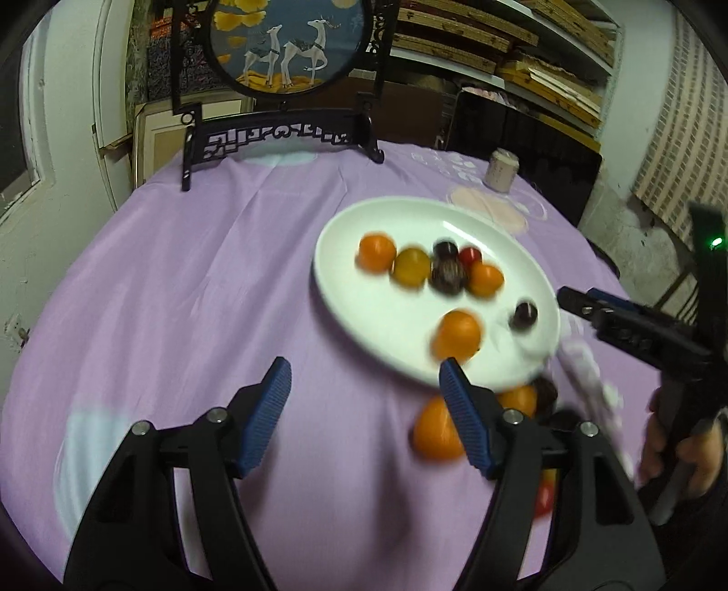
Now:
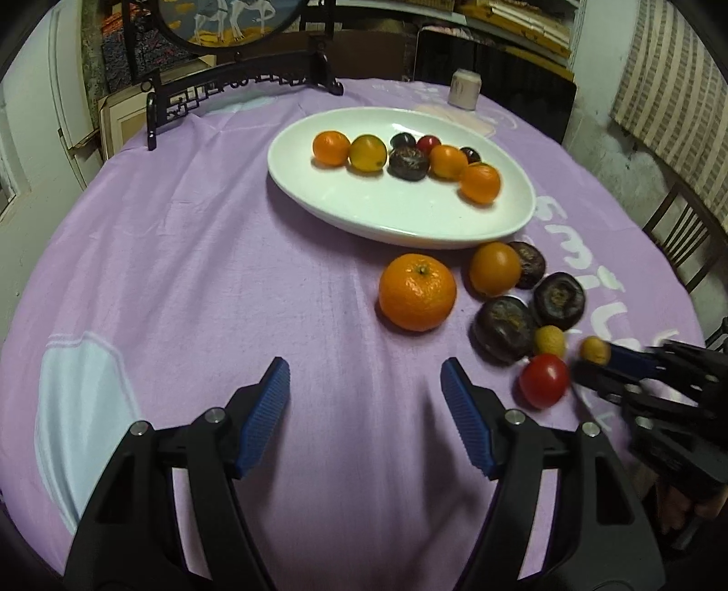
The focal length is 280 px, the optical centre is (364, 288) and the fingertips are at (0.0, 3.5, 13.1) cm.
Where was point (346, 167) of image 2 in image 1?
[389, 274]
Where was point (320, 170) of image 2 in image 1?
[363, 276]
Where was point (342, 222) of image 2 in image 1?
[383, 354]
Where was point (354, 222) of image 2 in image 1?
[394, 355]
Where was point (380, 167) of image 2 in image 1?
[422, 281]
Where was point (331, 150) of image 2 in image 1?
[377, 259]
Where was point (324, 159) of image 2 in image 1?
[369, 264]
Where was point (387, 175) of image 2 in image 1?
[428, 288]
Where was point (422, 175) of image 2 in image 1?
[460, 289]
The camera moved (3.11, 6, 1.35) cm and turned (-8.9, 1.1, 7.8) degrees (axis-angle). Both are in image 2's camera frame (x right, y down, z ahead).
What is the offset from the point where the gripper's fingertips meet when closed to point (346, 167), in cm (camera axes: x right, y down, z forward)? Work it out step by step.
Same point in image 1: (389, 274)
Lens distortion: too large to triangulate
Depth ≈ 25.3 cm
Right of the camera ≈ -1.7 cm
Down from the camera ≈ -11.7 cm
Offset = (right, down, depth) - fingertips = (-1.7, -11.7, 25.3) - (0.0, 3.5, 13.1) = (-1.7, -15.2, 12.2) cm
If I closed now, would that point be between the fingertips? no
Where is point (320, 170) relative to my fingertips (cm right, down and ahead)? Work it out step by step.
Same point in image 1: (363, 276)
Lens distortion: too large to triangulate
Depth ≈ 24.6 cm
Right of the camera ≈ -4.1 cm
Down from the camera ≈ -11.1 cm
Offset = (right, down, depth) - fingertips = (-4.1, -11.1, 24.6) - (0.0, 3.5, 13.1) = (-4.1, -14.6, 11.5) cm
If I closed now, would that point be between the fingertips? no
